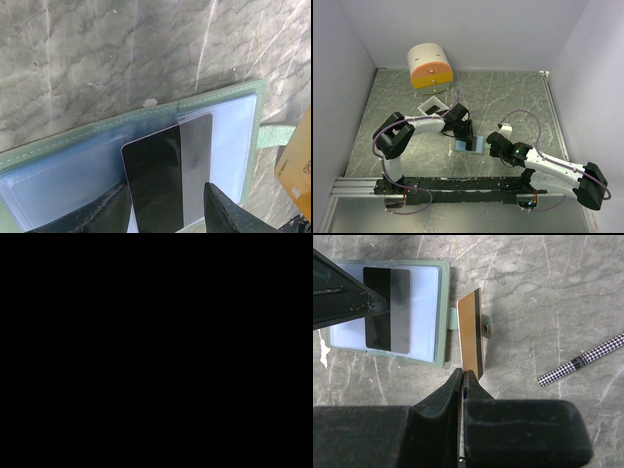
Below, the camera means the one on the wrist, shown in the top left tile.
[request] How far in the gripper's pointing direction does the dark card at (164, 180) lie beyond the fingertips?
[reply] ~7 millimeters
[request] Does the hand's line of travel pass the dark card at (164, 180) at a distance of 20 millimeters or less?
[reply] yes
